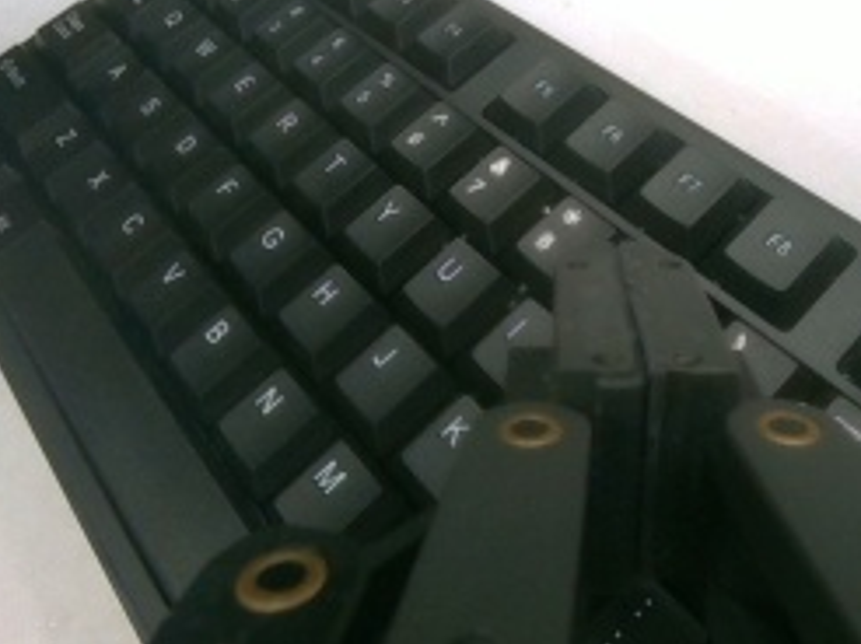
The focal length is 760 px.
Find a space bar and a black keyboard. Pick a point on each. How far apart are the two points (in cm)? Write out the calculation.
Space bar: pixel (180, 519), depth ~ 12.3 cm
Black keyboard: pixel (264, 183), depth ~ 16.1 cm
Offset in the image plane ~ 5.8 cm
Depth offset = 16.1 - 12.3 = 3.8 cm
Distance = sqrt(offset in the image plane**2 + depth offset**2) = sqrt(5.8**2 + 3.8**2) = 6.9 cm
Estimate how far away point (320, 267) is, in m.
0.144
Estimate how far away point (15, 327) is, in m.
0.153
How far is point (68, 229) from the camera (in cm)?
16.5
